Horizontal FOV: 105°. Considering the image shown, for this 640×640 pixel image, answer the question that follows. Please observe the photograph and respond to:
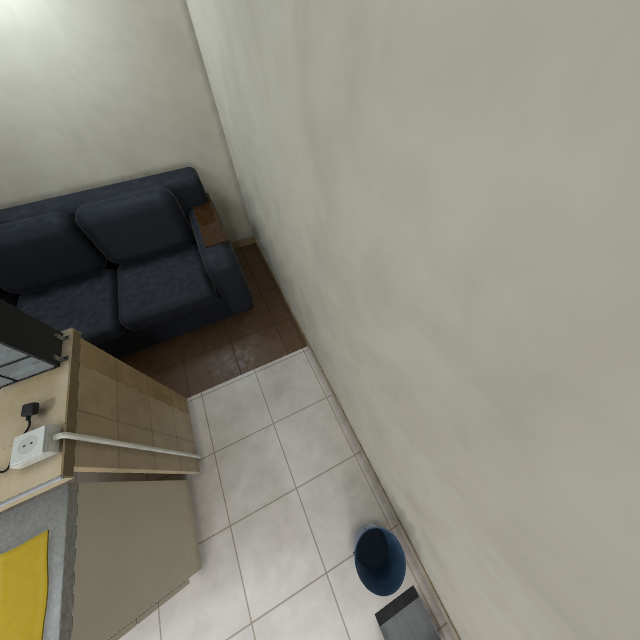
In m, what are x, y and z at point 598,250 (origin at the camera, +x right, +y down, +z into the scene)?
(0.247, -0.062, 0.218)

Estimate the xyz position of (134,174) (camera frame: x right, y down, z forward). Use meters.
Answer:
(-1.396, -1.095, 1.849)

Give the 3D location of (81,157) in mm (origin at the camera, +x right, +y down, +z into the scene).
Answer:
(-1609, -1097, 1658)

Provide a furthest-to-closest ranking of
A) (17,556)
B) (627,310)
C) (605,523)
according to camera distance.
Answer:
1. (17,556)
2. (605,523)
3. (627,310)

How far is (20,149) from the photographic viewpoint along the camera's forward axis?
1.516 m

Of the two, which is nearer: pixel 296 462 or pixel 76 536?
pixel 76 536

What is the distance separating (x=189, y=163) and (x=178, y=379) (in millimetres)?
1707

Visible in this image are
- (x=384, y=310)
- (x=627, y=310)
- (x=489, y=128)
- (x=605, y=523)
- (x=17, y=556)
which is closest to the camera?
(x=627, y=310)

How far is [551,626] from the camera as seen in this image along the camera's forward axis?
483 mm

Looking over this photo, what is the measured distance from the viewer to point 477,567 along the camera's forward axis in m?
0.690

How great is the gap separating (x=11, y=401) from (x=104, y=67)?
1.840 m

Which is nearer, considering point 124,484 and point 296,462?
point 124,484

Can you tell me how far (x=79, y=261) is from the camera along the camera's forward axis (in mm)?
1743

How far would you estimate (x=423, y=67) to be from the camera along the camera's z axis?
0.299 meters

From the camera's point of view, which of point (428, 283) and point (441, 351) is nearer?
point (428, 283)

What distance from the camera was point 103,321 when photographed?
64.97 inches

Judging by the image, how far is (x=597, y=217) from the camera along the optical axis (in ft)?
0.692

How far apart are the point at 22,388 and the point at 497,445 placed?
1445mm

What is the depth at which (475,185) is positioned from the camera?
0.969 ft

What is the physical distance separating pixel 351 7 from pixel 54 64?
201.5cm

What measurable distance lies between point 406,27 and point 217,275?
1660 mm

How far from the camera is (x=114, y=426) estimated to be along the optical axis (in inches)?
40.20

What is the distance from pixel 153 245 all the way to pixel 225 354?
99.7cm
